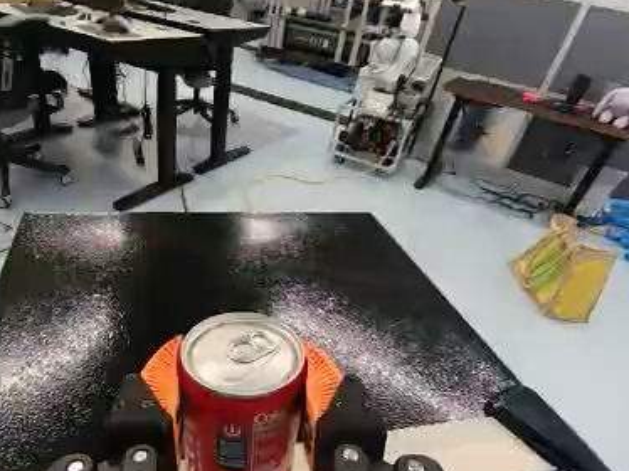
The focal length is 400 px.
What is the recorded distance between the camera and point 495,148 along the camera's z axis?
320.8 cm

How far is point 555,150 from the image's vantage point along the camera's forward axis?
299.8 centimetres

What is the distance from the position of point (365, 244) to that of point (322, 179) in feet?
7.692

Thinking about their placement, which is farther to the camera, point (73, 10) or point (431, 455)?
point (73, 10)

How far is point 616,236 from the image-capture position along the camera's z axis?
2851 millimetres

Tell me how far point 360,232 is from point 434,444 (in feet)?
1.008

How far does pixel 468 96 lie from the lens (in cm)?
270.1

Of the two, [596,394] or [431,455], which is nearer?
[431,455]

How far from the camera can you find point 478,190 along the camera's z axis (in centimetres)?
325.5

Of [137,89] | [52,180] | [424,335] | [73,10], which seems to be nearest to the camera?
[424,335]

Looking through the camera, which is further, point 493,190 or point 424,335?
point 493,190

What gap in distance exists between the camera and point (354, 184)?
2.890 metres

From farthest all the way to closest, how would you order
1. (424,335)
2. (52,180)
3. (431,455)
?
(52,180) > (424,335) > (431,455)

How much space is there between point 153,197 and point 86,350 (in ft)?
6.583

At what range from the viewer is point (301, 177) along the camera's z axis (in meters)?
2.801

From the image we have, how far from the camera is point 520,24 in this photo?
2.908 m

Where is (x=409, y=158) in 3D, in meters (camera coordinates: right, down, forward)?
(0.702, -0.554, 3.323)

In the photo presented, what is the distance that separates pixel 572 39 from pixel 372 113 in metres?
1.235

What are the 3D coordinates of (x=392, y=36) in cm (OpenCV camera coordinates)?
(41.6, -109.2, 251.6)

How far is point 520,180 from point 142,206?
2597 mm

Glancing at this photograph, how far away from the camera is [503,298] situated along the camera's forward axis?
2.046 metres

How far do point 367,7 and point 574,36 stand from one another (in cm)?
301.7

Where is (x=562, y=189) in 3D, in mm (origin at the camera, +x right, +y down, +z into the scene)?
(1638, -280, 3057)
